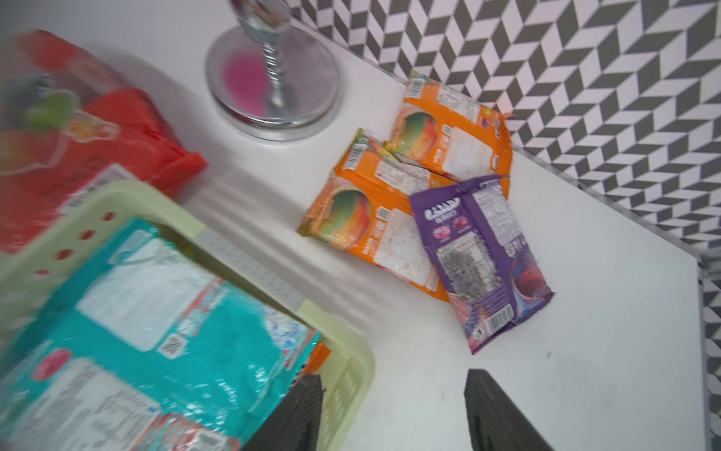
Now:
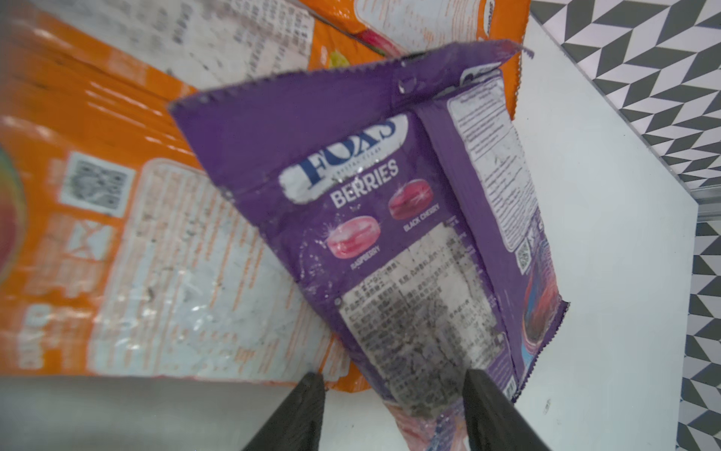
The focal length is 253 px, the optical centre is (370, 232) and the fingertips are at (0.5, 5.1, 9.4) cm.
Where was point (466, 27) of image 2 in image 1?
[484, 167]
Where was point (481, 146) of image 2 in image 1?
[486, 207]
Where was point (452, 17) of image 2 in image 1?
[478, 165]
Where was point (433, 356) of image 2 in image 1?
[469, 276]
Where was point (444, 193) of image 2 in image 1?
[472, 221]
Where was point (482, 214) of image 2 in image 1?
[487, 230]
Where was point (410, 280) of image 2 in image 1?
[460, 247]
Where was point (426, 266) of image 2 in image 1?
[466, 244]
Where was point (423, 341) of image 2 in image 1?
[465, 269]
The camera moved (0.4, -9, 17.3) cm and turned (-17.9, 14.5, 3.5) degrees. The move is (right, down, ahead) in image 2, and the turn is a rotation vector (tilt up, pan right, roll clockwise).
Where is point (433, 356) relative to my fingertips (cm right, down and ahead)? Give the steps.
In image 1: (469, 276)
Lens distortion: small
With the camera's turn undone = (469, 276) rotated by (17.9, -14.5, -3.5) degrees = (400, 192)
Disparity in y = 192 - 356 = -164 px
Pixels from centre = 192 - 232 = -40 px
Depth = (focal length × move down - pixels from centre × move ahead) / disparity = (253 × (-9) - (-40) × 17.3) / (-164) = (-2277 - (-692)) / (-164) = -1585 / (-164) = 9.7 cm
Right of the camera ≈ 2.4 cm
Down from the camera ≈ 4.4 cm
Offset = (right, down, depth) - fingertips = (2.4, 4.4, 9.7) - (0.5, 5.1, 9.4) = (1.9, -0.7, 0.3) cm
Would the fingertips close on that exact spot? maybe
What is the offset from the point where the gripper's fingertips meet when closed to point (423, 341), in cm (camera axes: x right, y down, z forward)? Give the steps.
In image 1: (465, 269)
Lens distortion: small
With the camera's turn undone = (465, 269) rotated by (17.9, -14.5, -3.5) degrees = (396, 185)
Disparity in y = 185 - 341 = -156 px
Pixels from centre = 185 - 232 = -47 px
Depth = (focal length × move down - pixels from centre × move ahead) / disparity = (253 × (-9) - (-47) × 17.3) / (-156) = (-2277 - (-813.1)) / (-156) = -1463.9 / (-156) = 9.4 cm
Right of the camera ≈ 2.0 cm
Down from the camera ≈ 3.8 cm
Offset = (right, down, depth) - fingertips = (2.0, 3.8, 9.4) - (0.5, 5.1, 9.4) = (1.5, -1.3, 0.0) cm
Would the fingertips close on that exact spot? maybe
